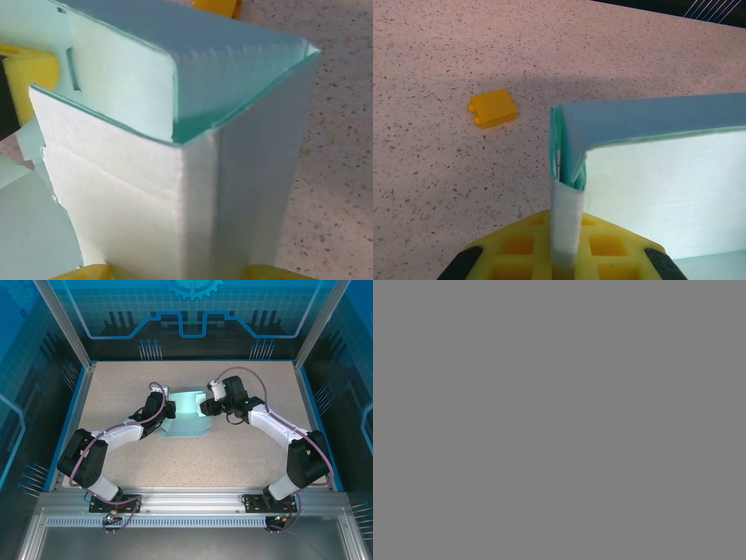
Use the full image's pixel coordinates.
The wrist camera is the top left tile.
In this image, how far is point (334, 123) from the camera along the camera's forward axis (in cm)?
25.7

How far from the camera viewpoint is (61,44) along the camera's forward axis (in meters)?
0.181

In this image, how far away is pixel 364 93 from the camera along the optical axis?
0.846 feet

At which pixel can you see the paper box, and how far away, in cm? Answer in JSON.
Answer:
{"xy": [181, 201], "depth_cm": 6.3}

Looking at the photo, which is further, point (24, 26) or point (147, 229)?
point (24, 26)

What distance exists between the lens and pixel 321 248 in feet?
0.750

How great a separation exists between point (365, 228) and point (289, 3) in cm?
19.3

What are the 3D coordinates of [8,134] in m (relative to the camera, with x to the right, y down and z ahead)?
(-0.088, -0.003, 0.169)

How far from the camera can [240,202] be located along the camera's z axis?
7.7 centimetres

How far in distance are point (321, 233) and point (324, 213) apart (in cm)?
1.3

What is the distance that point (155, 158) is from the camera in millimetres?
61

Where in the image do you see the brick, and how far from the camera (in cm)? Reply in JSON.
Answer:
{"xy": [216, 1], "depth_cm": 31.1}

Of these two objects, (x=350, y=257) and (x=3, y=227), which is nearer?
(x=3, y=227)

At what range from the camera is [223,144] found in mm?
63

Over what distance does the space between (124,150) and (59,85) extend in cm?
14.6

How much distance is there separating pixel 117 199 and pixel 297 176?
20.0cm

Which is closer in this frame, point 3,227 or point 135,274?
point 135,274

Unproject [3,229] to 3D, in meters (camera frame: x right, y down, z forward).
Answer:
(-0.095, 0.046, 0.176)

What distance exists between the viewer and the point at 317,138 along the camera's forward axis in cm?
25.6
